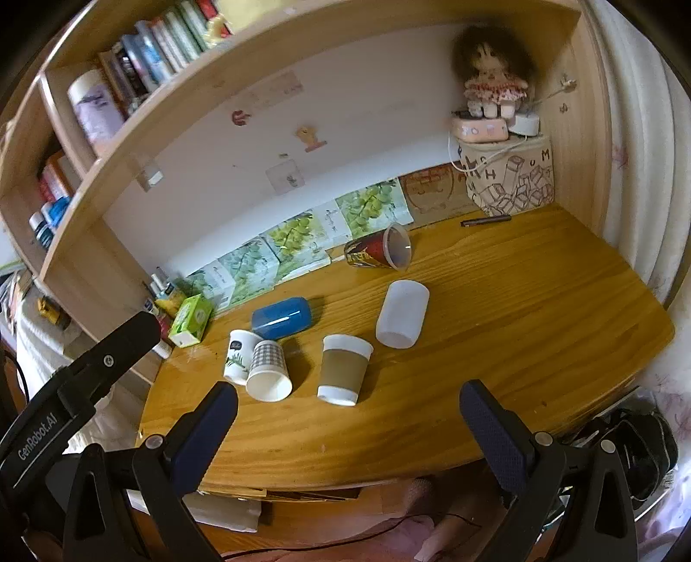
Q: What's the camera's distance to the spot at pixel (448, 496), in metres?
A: 0.717 m
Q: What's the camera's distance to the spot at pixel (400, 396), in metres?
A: 0.330 m
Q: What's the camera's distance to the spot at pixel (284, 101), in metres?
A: 0.413 m
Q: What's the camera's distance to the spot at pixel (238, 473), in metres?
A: 0.327 m
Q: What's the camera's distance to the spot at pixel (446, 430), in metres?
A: 0.276 m
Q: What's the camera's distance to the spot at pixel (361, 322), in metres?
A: 0.442 m
